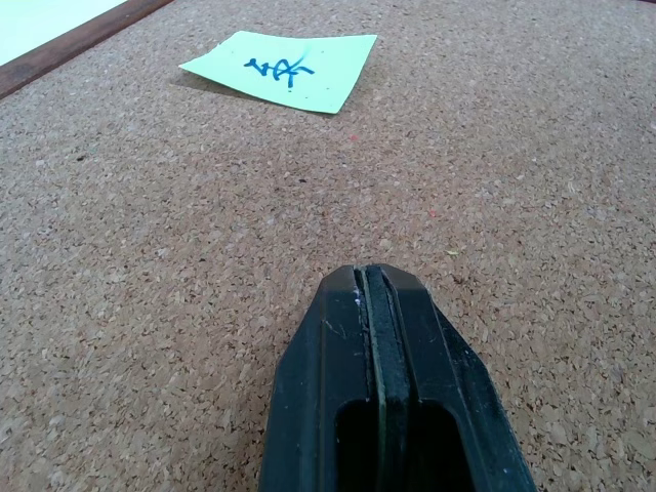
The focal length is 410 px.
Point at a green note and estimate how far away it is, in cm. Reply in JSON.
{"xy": [309, 74], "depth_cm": 17.7}
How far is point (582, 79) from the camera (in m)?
0.179
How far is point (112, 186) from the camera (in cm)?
13.3
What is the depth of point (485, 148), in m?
0.147
